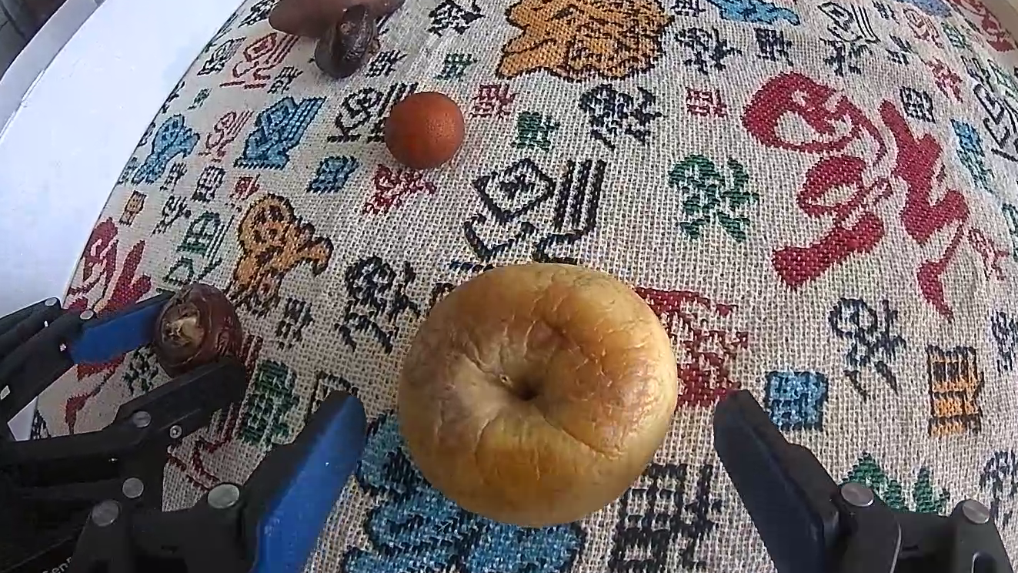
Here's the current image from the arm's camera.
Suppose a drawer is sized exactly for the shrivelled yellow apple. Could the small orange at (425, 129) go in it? Yes.
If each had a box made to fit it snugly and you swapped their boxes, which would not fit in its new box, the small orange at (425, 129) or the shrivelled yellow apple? The shrivelled yellow apple.
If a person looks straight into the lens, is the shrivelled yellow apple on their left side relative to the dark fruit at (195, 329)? Yes.
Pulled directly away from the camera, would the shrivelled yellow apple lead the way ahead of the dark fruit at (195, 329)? No.
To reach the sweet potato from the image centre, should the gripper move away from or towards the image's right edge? Away from.
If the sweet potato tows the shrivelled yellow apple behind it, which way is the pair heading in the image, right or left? Left.
